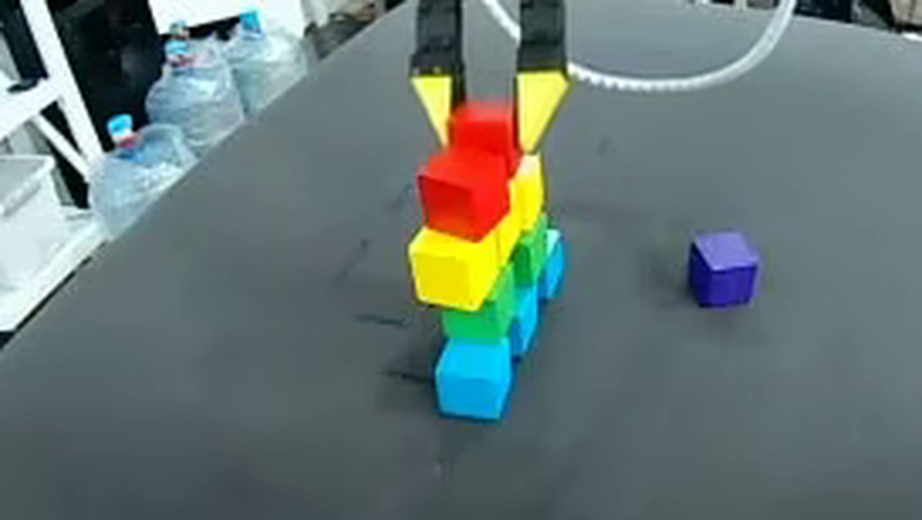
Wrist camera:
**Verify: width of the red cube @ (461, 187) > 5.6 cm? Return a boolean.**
false

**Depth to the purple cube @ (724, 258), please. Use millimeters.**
372 mm

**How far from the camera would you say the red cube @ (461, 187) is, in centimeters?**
30.1 cm

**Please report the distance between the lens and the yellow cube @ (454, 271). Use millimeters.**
315 mm

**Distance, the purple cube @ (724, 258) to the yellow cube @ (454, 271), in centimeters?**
16.9 cm

